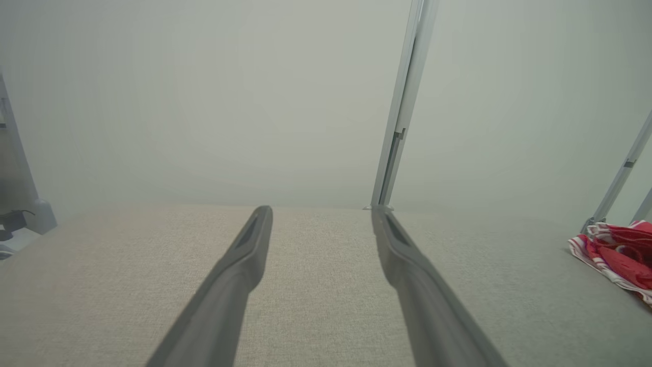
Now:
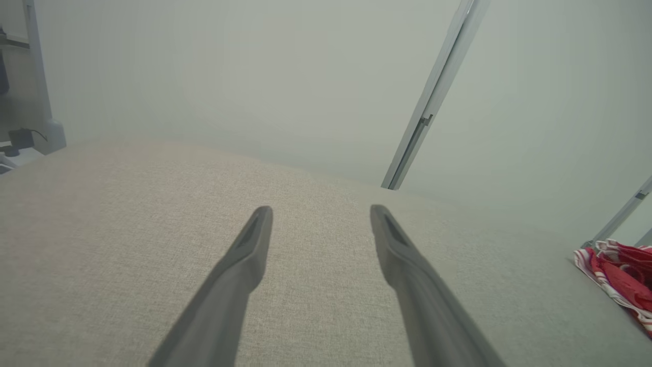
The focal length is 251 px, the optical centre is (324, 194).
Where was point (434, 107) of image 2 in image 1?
[405, 120]
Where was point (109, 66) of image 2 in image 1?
[86, 141]
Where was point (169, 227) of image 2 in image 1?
[147, 302]
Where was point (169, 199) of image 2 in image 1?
[147, 271]
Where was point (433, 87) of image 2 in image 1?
[400, 103]
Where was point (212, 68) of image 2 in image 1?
[185, 125]
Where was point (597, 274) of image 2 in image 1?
[595, 260]
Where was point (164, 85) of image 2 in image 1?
[141, 149]
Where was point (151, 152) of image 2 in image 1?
[130, 222]
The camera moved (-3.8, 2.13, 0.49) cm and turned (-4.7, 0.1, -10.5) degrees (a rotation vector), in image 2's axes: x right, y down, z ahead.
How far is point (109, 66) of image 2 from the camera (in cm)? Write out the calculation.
Same point in image 1: (86, 141)
Lens distortion: too large to triangulate
Estimated depth ≈ 57.3 cm
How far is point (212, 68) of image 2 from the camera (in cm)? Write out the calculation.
Same point in image 1: (185, 125)
Lens distortion: small
Corrected for the turn = (185, 125) rotated by (4.7, -0.1, 10.5) degrees = (197, 77)
Parallax in x = 197 − 212 = -15 px
Pixels from centre = 197 − 324 = -127 px
Depth = (focal length × move right − pixels from centre × move ahead) / parallax = (251 × (-3.8) − (-127) × 0.49) / (-15) = (-953.8 − (-62.23)) / (-15) = -891.57 / (-15) = 59.4 cm
